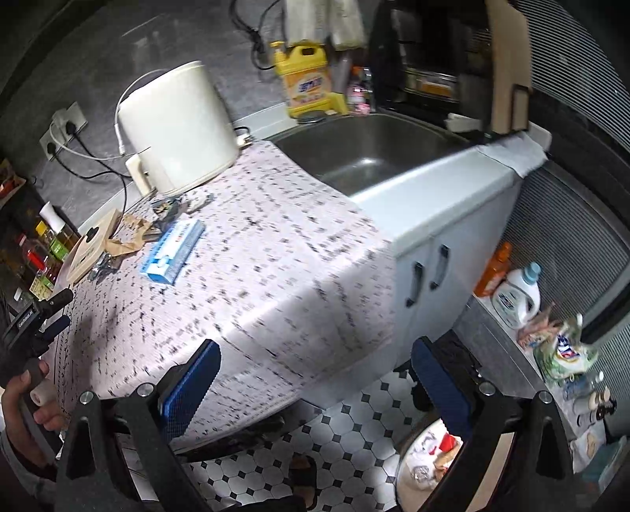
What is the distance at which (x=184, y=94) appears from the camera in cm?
29.8

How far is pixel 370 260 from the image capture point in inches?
9.87

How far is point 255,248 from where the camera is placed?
0.940 feet

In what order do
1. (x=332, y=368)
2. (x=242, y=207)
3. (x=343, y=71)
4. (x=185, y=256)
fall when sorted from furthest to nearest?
(x=343, y=71), (x=332, y=368), (x=242, y=207), (x=185, y=256)

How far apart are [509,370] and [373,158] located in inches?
36.03

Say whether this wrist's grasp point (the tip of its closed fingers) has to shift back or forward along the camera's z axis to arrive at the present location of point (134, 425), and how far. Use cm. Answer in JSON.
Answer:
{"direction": "back", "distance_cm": 8.4}

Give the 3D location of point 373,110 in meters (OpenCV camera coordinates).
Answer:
(0.157, -0.425, 0.535)

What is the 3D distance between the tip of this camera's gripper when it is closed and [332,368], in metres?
0.311

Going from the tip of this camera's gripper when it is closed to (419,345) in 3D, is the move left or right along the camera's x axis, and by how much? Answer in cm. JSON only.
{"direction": "right", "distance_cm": 4.4}

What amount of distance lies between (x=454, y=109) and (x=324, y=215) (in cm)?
39.6

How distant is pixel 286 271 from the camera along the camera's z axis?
0.253 metres

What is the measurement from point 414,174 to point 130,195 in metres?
0.727

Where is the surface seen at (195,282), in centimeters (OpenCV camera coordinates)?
(-14.8, 1.7, 27.5)

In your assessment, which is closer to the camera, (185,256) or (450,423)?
(450,423)

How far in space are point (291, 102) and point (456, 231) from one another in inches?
21.00

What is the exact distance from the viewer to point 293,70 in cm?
47.3

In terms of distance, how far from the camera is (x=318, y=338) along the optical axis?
0.305m

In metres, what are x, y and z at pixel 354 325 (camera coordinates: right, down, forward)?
(0.055, 0.079, 0.333)

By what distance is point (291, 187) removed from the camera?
1.151 feet

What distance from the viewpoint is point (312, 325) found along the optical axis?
0.910 ft

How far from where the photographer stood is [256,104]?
1.847 ft

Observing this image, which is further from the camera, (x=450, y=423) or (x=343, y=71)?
(x=343, y=71)

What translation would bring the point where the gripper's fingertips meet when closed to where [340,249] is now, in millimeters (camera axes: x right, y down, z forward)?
(25, -58, 124)

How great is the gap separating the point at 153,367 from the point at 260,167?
367 millimetres

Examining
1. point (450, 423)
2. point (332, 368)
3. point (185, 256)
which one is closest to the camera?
point (450, 423)

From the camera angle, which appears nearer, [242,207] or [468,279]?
[242,207]

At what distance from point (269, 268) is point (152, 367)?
18.1 cm
